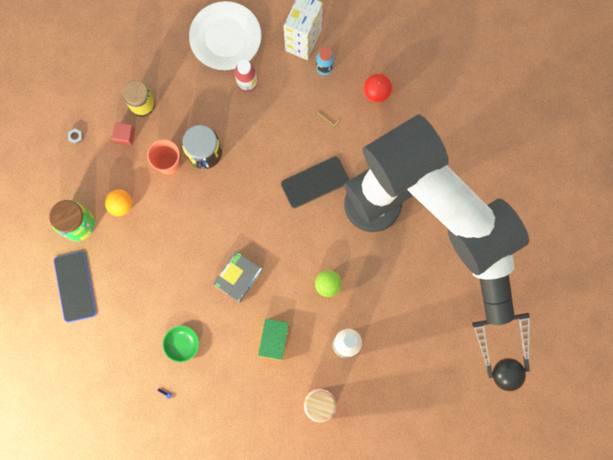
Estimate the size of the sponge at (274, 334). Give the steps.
Physical size ≈ 8.6 cm
Opposite edges: (270, 357), (277, 320)
Size in the image = √((277 − 270)² + (357 − 320)²) = 38 px
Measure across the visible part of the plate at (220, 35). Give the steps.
Physical size ≈ 17.6 cm
Opposite edges: (189, 35), (260, 35)
Size in the image = 260 − 189 = 71 px
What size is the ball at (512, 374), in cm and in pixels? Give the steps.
Physical size ≈ 6.5 cm
Opposite edges: (493, 374), (526, 374)
Size in the image = 526 − 493 = 33 px
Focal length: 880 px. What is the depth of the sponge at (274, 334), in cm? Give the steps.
Depth = focal length × physical size ÷ size in the image = 880 × 8.6 ÷ 38 = 199.2 cm
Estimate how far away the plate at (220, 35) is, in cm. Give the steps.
Depth = focal length × physical size ÷ size in the image = 880 × 17.6 ÷ 71 = 218.1 cm
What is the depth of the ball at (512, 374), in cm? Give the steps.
Depth = focal length × physical size ÷ size in the image = 880 × 6.5 ÷ 33 = 173.3 cm
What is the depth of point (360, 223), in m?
2.090
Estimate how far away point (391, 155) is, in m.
1.514
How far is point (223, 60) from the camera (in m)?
2.184
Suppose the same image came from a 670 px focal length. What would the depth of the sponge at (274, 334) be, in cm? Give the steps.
Depth = focal length × physical size ÷ size in the image = 670 × 8.6 ÷ 38 = 151.6 cm
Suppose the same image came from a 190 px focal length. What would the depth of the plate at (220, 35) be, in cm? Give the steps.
Depth = focal length × physical size ÷ size in the image = 190 × 17.6 ÷ 71 = 47.1 cm
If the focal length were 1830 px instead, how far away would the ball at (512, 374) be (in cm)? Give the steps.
Depth = focal length × physical size ÷ size in the image = 1830 × 6.5 ÷ 33 = 360.5 cm
